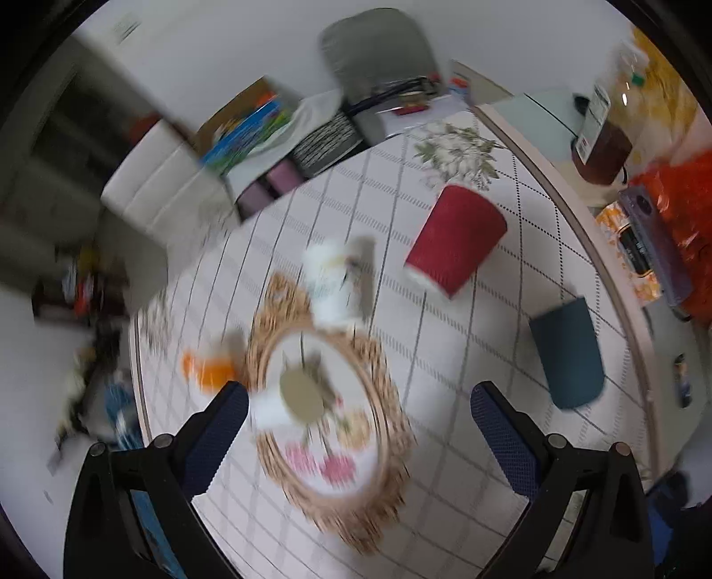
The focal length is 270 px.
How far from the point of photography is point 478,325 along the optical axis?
0.967 ft

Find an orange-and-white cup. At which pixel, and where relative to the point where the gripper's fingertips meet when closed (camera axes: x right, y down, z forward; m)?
(209, 367), offset (-0.198, 0.052, 0.190)

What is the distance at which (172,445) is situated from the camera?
6.3cm

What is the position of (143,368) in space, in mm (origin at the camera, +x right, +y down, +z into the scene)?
(-473, 145, 452)

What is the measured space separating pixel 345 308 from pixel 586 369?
0.276 metres

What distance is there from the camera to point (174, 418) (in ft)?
1.291

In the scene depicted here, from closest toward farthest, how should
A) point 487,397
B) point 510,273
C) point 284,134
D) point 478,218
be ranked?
1. point 487,397
2. point 478,218
3. point 510,273
4. point 284,134

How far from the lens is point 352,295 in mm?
309

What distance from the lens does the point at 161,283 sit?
62.99 inches

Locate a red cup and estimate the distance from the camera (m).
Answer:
(454, 242), 0.259 m

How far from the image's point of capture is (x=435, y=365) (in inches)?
11.75

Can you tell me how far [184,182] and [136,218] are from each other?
0.898 ft

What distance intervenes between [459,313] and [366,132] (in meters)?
0.832

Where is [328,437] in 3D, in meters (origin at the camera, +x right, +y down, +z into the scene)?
(-0.037, 0.170, 0.313)

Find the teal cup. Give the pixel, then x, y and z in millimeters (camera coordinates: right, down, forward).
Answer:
(567, 356), at (208, 53, 206)

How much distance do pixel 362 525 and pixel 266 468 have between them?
15.7 cm

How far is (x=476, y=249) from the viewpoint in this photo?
0.264m

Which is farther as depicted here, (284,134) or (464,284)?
(284,134)

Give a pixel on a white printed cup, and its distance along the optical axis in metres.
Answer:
[331, 280], 0.301 metres

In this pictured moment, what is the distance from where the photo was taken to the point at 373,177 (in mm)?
390

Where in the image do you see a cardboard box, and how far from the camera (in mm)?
(231, 110), 760 mm

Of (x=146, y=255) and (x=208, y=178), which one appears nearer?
(x=208, y=178)
